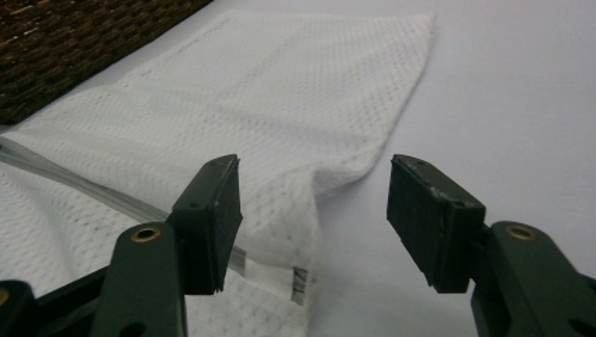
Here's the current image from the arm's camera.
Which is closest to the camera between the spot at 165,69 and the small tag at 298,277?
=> the small tag at 298,277
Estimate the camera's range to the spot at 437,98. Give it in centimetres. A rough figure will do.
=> 21 centimetres
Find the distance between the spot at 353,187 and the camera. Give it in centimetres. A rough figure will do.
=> 17 centimetres
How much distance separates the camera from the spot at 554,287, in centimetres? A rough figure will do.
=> 5 centimetres
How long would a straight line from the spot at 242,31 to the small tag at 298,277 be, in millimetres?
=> 322 millimetres
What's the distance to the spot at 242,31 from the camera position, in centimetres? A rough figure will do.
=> 37 centimetres
